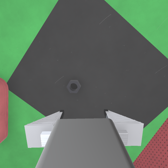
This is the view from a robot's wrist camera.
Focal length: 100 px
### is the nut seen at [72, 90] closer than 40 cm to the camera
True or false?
true

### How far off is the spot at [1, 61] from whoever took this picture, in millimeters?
227 mm

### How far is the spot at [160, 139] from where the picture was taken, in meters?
0.531 m

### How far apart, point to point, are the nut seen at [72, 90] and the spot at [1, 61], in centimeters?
16.9 cm

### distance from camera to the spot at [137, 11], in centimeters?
19.2 cm

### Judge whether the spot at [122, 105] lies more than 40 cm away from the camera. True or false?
false

